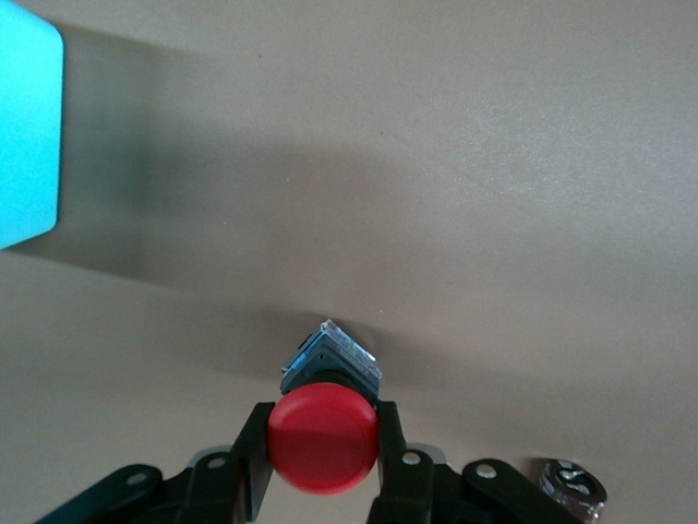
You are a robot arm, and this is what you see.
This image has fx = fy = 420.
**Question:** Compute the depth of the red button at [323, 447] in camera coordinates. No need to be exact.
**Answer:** 14 centimetres

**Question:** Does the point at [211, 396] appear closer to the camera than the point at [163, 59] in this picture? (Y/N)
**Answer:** N

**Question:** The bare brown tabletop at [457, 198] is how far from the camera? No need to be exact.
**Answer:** 19 centimetres

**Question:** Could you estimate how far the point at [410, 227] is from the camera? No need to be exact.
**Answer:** 20 centimetres

